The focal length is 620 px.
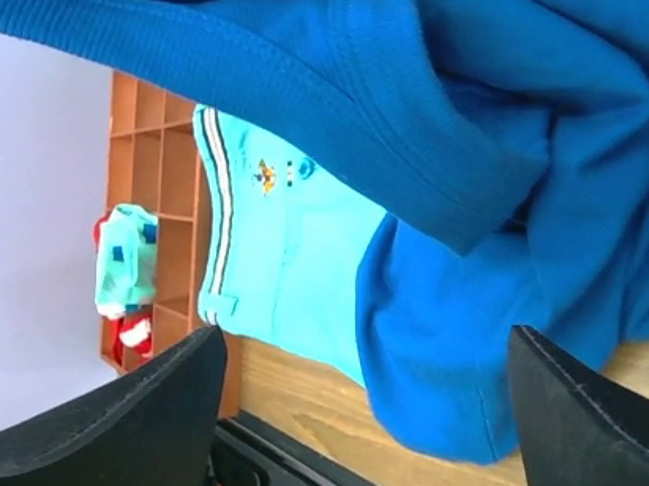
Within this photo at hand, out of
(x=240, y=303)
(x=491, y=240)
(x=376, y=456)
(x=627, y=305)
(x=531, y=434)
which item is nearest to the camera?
(x=531, y=434)

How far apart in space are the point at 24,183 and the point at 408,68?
70.1cm

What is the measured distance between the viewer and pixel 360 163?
19.0 centimetres

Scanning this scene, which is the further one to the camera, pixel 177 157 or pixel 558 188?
pixel 177 157

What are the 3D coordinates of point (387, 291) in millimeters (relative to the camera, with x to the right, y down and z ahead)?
(33, 25, 314)

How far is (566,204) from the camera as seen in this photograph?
218 mm

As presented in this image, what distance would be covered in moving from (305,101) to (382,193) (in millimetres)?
40

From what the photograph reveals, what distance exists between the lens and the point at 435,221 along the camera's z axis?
20.9cm

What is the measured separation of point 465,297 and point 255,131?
10.33 inches

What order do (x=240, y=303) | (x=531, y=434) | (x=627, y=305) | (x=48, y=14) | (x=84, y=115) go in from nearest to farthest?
(x=531, y=434) → (x=48, y=14) → (x=627, y=305) → (x=240, y=303) → (x=84, y=115)

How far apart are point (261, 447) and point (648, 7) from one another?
45.6 centimetres

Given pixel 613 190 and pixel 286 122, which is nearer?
pixel 286 122

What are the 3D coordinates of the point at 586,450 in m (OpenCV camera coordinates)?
(0.038, 0.030, 0.086)

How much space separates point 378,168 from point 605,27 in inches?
3.33

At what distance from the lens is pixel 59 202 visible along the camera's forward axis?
30.93 inches

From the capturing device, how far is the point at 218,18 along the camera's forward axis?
173mm

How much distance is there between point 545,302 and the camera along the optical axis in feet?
0.771

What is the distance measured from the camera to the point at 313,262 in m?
0.423

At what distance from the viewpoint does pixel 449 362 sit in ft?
0.914

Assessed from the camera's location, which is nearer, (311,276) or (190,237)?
(311,276)

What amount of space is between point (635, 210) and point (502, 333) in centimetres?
7.5

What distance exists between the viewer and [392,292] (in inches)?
12.24

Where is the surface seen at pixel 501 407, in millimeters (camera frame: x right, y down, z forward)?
(77, 72, 263)
